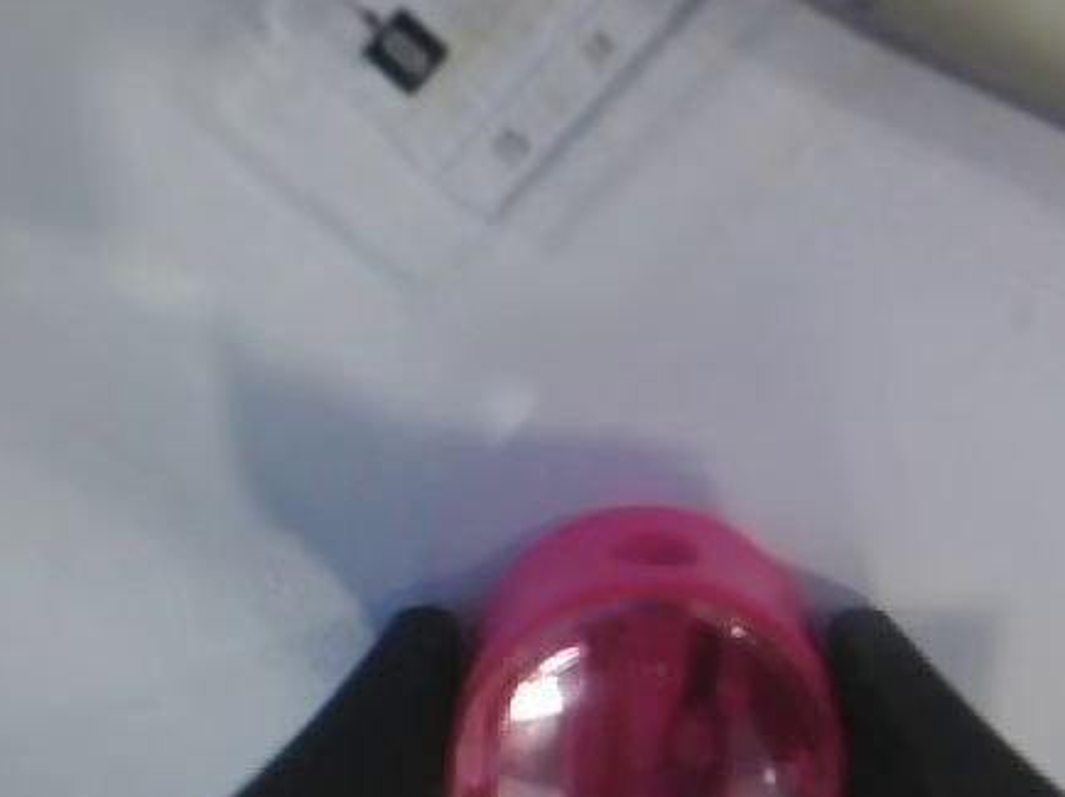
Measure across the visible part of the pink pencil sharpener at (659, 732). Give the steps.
True size ≈ 3.3 cm
Endpoints: (460, 726), (840, 738)
Apparent size = √((840 − 460)² + (738 − 726)²) = 380 px
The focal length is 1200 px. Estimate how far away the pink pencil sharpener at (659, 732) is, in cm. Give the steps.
Distance from the camera = focal length × true size / apparent size = 1200 × 3.3 / 380 = 10.4 cm
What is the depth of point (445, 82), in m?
0.102
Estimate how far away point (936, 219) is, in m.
0.106
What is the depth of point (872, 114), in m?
0.103
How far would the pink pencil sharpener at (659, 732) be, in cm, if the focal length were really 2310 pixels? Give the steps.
Distance from the camera = focal length × true size / apparent size = 2310 × 3.3 / 380 = 20.1 cm
